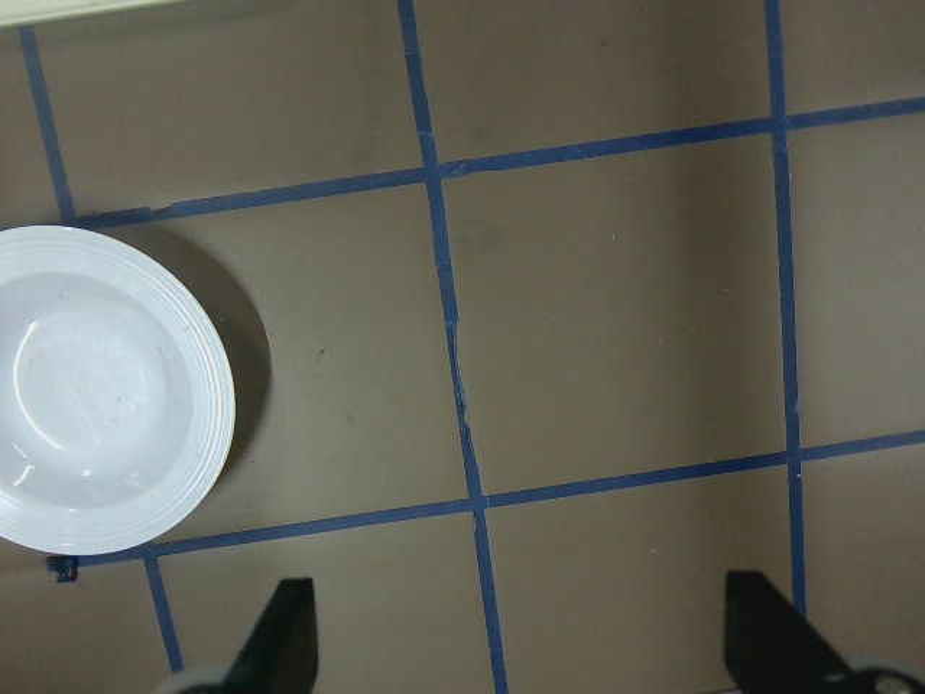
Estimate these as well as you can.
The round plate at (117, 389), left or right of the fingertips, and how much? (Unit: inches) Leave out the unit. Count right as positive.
-10.0
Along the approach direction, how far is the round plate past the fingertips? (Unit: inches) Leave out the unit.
12.0
